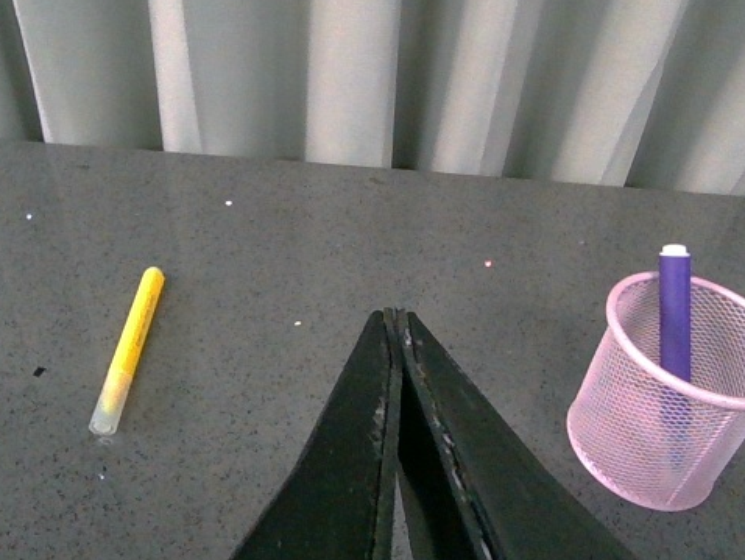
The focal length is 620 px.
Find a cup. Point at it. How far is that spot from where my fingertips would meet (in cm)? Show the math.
Where the fingertips would meet: at (381, 335), depth ≈ 10.2 cm
Cup: at (681, 389), depth ≈ 27.8 cm
Ahead = object depth - fingertip depth = 27.8 - 10.2 = 17.6 cm
Right of the fingertips ≈ 15.1 cm
Down from the fingertips ≈ 6.2 cm
Total distance = sqrt(ahead^2 + right^2 + down^2) = sqrt(17.6^2 + 15.1^2 + 6.2^2) = 24.0 cm
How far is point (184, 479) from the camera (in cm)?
33.1
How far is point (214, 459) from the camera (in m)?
0.342
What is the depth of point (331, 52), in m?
0.560
